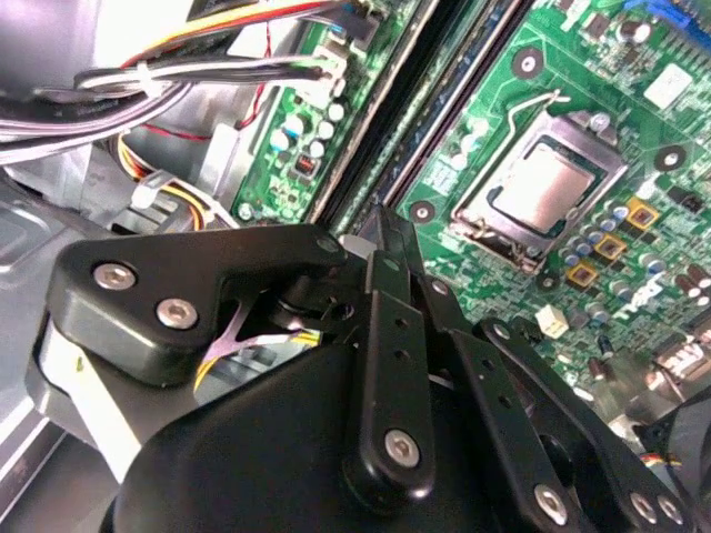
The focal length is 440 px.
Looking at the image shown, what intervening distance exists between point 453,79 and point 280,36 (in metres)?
0.073

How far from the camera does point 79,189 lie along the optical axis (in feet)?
0.557

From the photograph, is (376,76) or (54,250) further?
(376,76)

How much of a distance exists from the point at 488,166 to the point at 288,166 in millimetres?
89

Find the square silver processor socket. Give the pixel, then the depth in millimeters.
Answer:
(539, 190), 191 millimeters

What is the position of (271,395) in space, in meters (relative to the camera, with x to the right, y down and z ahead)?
(-0.013, 0.022, 0.072)

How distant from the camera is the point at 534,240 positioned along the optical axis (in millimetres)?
205

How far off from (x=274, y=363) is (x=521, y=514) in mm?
240

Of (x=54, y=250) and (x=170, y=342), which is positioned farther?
(x=54, y=250)

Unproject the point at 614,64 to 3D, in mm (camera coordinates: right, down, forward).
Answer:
(100, -76, 167)

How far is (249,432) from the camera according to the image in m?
0.064

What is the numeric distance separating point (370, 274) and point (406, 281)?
0.012 m

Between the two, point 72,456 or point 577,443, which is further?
point 72,456

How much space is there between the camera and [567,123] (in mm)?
176

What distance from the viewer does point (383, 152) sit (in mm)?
191

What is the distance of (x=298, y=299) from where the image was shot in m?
0.112

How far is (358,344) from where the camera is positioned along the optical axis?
0.091 metres

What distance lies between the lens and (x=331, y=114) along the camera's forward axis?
0.177 m
